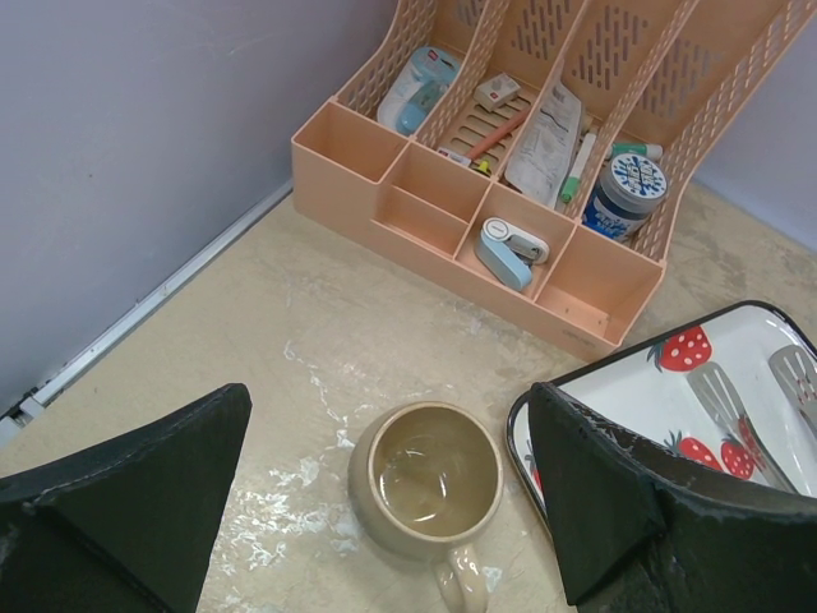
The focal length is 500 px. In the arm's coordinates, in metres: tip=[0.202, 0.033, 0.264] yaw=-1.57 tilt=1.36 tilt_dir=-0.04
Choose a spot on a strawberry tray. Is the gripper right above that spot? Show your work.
Strawberry tray: pixel (640, 388)
Where the gripper would land: (343, 514)
Gap right in the picture ~ 0.262 m
Gap up in the picture ~ 0.112 m
Picture right, in the arm's axes = (cos(yaw), sin(yaw)) = (cos(-1.57), sin(-1.57)) = (0.001, -1.000)
Picture up, in the arm's axes = (-sin(yaw), cos(yaw)) = (1.000, 0.001)
Move = gap right * picture right + gap up * picture up = 0.262 * (0.001, -1.000) + 0.112 * (1.000, 0.001) = (0.112, -0.262) m
Target = tip + move = (0.202, 0.033) + (0.112, -0.262) = (0.314, -0.229) m
Distance to move = sqrt(0.112**2 + (-0.262)**2) = 0.285 m
Lined up (within 0.02 m)? 0.285 >= 0.02, so no
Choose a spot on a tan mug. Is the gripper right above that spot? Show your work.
Tan mug: pixel (424, 465)
Where the gripper would land: (343, 514)
Gap right in the picture ~ 0.058 m
Gap up in the picture ~ 0.035 m
Picture right, in the arm's axes = (cos(yaw), sin(yaw)) = (cos(-1.57), sin(-1.57)) = (0.001, -1.000)
Picture up, in the arm's axes = (-sin(yaw), cos(yaw)) = (1.000, 0.001)
Move = gap right * picture right + gap up * picture up = 0.058 * (0.001, -1.000) + 0.035 * (1.000, 0.001) = (0.035, -0.058) m
Target = tip + move = (0.202, 0.033) + (0.035, -0.058) = (0.237, -0.025) m
Distance to move = sqrt(0.035**2 + (-0.058)**2) = 0.068 m
Lined up (within 0.02 m)? 0.068 >= 0.02, so no
